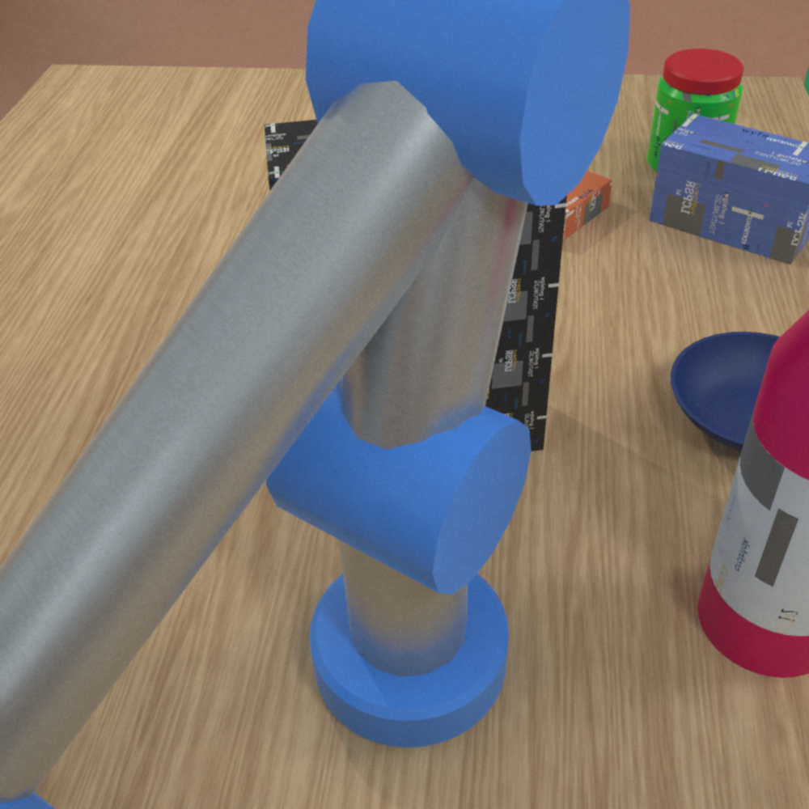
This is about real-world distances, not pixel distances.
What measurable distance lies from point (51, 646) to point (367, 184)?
198 mm

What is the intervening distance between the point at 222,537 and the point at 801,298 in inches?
22.58

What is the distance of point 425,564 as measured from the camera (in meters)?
0.385

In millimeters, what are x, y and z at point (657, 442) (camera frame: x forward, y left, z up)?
(653, -172, -26)

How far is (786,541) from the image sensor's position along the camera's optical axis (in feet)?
1.483

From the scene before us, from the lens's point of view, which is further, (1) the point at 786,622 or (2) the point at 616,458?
(2) the point at 616,458

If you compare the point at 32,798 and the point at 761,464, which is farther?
the point at 761,464

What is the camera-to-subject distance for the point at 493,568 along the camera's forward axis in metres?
0.580

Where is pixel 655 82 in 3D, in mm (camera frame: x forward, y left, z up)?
(1059, -278, 355)

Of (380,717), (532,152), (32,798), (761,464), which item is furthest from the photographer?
(380,717)

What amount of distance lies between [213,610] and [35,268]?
416mm

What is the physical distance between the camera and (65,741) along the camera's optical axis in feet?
1.208

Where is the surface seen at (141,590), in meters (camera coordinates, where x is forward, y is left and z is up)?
(0.347, 0.095, -0.068)

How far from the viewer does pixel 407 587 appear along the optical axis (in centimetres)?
43.8

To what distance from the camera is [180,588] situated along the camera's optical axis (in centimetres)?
36.1

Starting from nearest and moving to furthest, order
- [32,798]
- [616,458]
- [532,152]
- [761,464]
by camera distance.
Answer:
1. [532,152]
2. [32,798]
3. [761,464]
4. [616,458]

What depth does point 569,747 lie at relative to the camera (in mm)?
494

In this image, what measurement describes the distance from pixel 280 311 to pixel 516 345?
0.912 ft

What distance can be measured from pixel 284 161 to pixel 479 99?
0.211 metres

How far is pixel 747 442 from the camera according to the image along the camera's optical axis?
18.11 inches

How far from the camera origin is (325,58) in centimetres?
33.5

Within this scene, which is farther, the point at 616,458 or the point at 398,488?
the point at 616,458

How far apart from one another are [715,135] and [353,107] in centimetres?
57.0
